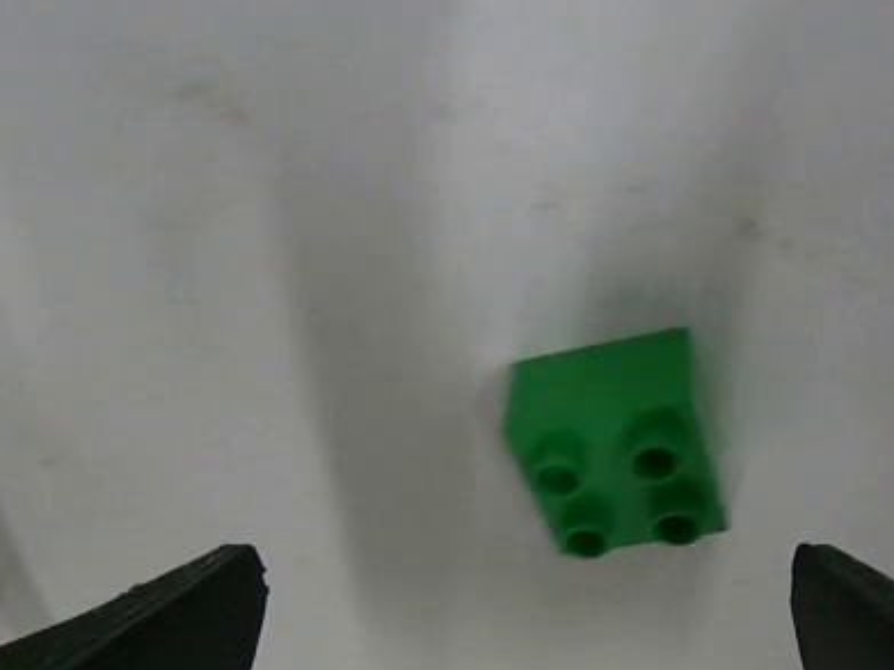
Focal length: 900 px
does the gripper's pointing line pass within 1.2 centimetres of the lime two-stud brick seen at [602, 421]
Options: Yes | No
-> No
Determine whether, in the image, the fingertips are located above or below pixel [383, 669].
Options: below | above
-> above
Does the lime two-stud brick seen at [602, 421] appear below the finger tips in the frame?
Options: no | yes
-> no
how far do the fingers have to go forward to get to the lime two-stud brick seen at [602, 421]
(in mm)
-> 12 millimetres
